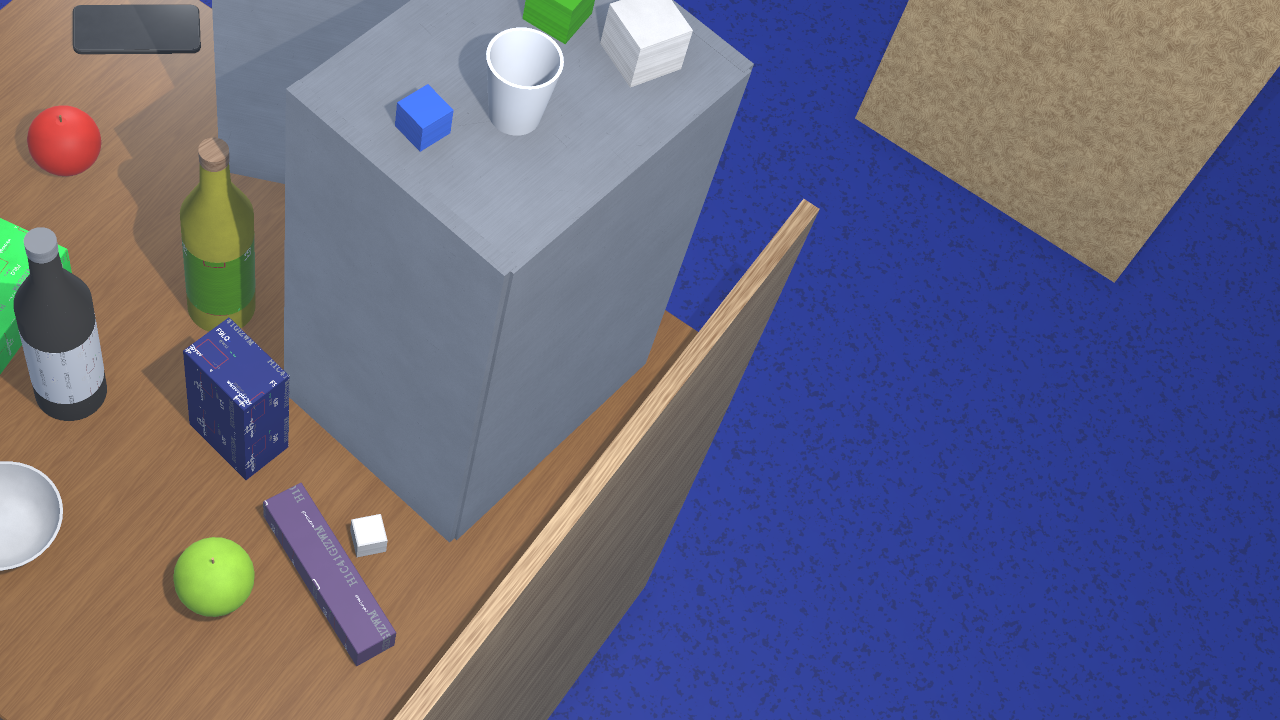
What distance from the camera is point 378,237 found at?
1600 millimetres

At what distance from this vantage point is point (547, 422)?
6.318 feet

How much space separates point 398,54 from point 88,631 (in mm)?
700

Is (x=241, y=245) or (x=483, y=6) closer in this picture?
(x=483, y=6)

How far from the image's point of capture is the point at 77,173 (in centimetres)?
207.6

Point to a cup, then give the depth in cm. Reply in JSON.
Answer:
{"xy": [521, 67], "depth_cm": 155.1}

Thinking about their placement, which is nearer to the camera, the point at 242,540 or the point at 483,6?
the point at 483,6

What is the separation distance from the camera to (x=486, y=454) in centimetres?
181.4

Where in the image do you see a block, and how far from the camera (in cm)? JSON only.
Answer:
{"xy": [645, 38], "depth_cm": 156.7}

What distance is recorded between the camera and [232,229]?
1.871 m

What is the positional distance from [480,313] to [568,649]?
2.734 feet

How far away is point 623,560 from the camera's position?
2.231 m

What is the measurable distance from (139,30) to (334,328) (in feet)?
2.082

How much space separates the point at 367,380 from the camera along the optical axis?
5.989ft

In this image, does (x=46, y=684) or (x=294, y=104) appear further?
(x=46, y=684)

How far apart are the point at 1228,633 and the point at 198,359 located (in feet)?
5.926

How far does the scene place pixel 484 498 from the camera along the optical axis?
6.337ft

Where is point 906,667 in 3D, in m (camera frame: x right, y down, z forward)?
(0.409, 0.472, 2.763)

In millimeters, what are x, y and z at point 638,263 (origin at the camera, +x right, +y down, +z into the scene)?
(-1, -95, 1781)
